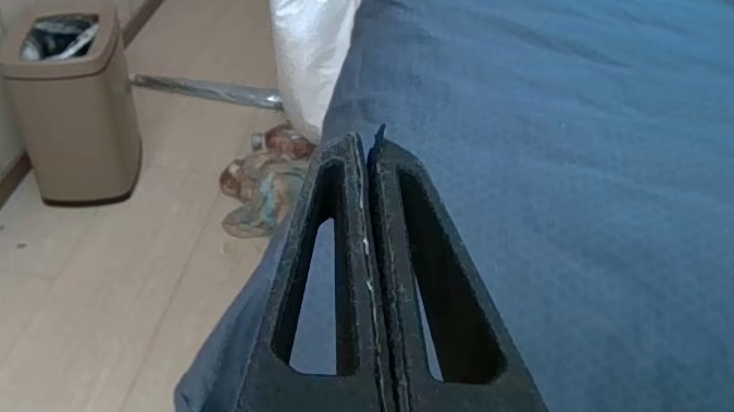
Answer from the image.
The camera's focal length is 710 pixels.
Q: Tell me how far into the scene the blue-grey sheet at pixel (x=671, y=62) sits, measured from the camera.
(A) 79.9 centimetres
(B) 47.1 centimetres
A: (B)
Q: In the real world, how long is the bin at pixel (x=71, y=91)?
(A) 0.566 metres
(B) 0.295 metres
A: (B)
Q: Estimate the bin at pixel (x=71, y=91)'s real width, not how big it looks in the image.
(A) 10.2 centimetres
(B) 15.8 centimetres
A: (B)
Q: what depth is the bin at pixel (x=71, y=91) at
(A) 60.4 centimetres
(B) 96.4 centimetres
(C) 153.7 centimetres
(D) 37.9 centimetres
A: (B)
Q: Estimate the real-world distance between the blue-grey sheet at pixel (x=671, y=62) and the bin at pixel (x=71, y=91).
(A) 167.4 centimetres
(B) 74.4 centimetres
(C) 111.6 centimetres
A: (B)
